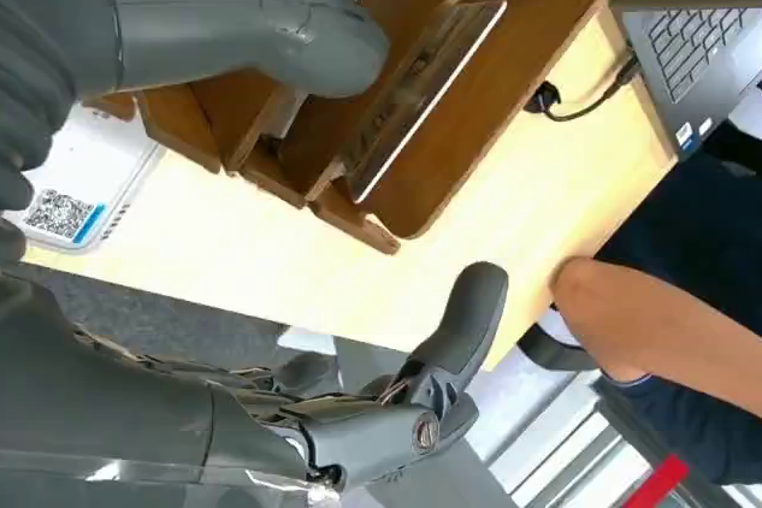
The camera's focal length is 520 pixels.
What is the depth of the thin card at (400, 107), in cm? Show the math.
Actual size ≈ 5.4 cm
Endpoints: (348, 180), (477, 2)
Size in pixels = √((477 - 348)² + (180 - 2)²) = 220 px
Distance from the camera = focal length · actual size / size in pixels = 520 · 5.4 / 220 = 12.8 cm
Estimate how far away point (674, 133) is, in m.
0.47
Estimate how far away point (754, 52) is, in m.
0.46
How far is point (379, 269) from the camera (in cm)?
38.3
